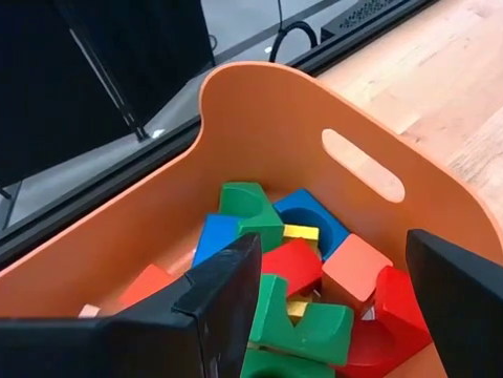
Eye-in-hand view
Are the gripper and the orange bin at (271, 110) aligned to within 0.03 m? no
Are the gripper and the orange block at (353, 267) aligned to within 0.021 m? no
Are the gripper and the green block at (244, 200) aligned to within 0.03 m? no
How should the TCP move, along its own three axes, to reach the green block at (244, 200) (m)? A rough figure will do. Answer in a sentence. The gripper should go 0.05 m left, 0.03 m down and 0.13 m forward.
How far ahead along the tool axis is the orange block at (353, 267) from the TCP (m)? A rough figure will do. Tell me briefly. Around 0.07 m forward.
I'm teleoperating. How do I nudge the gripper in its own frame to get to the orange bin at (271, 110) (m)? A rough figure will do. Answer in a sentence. Move the gripper 0.03 m left, 0.03 m up and 0.12 m forward.
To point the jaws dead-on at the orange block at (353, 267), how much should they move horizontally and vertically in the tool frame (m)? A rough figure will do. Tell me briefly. Move 0.02 m right and 0.05 m down.
